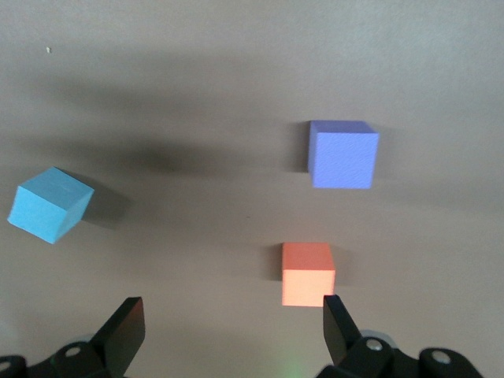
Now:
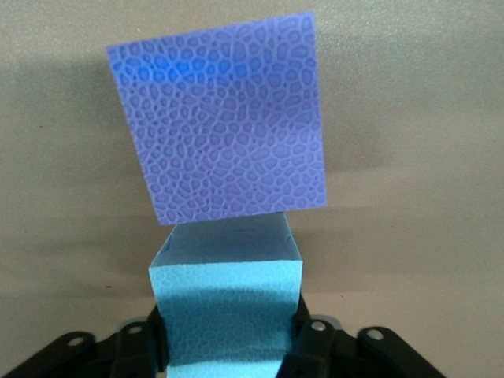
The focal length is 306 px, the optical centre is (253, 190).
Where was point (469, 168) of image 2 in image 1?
[426, 183]
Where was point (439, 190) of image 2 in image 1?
[412, 190]
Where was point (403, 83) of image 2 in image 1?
[404, 145]
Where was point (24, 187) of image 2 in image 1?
[232, 163]
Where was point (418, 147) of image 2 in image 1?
[406, 171]
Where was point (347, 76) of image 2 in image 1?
[383, 140]
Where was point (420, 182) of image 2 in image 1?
[405, 186]
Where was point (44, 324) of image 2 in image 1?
[211, 231]
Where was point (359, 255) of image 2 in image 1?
[373, 215]
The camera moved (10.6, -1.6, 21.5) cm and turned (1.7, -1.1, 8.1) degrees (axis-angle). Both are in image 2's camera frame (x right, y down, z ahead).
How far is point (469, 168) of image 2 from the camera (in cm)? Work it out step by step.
Same point in image 1: (426, 183)
Lens distortion: small
Corrected for the turn = (426, 183) rotated by (-1.7, 1.1, -8.1) degrees = (431, 167)
Shift in x = 431 - 469 = -38 px
Pixels from centre = 431 - 253 = 178 px
Depth = (focal length * move right - pixels from centre * move ahead) / shift = (306 * 10.6 - 178 * 21.5) / (-38) = (3243.6 - 3827) / (-38) = -583.4 / (-38) = 15.4 cm
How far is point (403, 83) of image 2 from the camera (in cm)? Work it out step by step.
Same point in image 1: (404, 145)
Lens distortion: small
Corrected for the turn = (404, 145) rotated by (-1.7, 1.1, -8.1) degrees = (403, 133)
Shift in y = 133 - 83 = 50 px
Pixels from centre = 133 - 190 = -57 px
Depth = (focal length * move down - pixels from centre * move ahead) / shift = (306 * (-1.6) - (-57) * 21.5) / 50 = (-489.6 - (-1225.5)) / 50 = 735.9 / 50 = 14.7 cm
